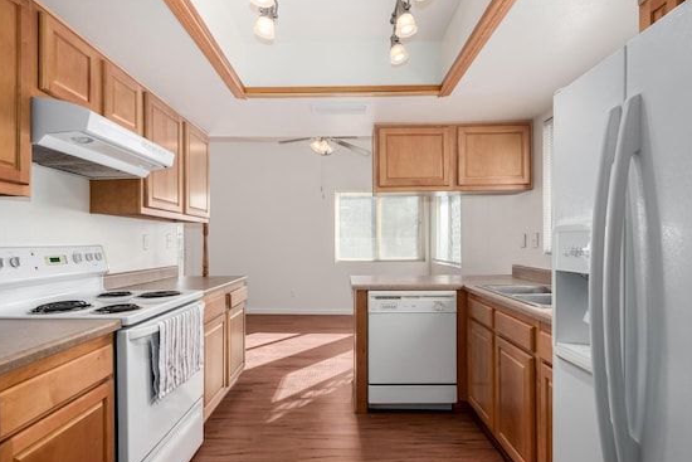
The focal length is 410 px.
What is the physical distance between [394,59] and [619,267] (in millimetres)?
1611

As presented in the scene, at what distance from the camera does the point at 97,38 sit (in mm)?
1957

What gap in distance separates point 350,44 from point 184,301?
2.01 m

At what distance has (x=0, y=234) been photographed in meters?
1.81

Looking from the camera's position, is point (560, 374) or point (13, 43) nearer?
point (560, 374)

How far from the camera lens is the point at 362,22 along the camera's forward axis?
8.81 ft

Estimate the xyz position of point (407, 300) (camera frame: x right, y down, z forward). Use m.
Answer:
(0.44, 0.49, 2.88)

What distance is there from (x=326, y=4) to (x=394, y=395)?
260 centimetres

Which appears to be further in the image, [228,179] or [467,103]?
[228,179]

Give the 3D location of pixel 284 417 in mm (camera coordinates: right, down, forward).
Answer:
(-424, 1299, 2808)

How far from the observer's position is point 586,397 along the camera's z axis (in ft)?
3.53

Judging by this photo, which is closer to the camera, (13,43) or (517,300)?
(13,43)

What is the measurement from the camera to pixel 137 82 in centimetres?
242

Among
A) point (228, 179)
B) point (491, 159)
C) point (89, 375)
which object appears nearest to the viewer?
point (89, 375)

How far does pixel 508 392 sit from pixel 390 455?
2.52ft

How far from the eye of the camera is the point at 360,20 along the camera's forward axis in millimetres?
2672

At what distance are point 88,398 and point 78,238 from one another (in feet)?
4.16

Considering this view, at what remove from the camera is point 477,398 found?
263cm

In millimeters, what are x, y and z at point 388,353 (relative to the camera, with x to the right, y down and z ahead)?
(302, 874, 2884)

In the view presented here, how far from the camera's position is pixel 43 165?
2098 millimetres

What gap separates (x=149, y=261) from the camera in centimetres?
317

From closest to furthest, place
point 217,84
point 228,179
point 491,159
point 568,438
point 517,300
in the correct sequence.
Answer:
point 568,438 < point 517,300 < point 217,84 < point 491,159 < point 228,179

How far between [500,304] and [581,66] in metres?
1.40
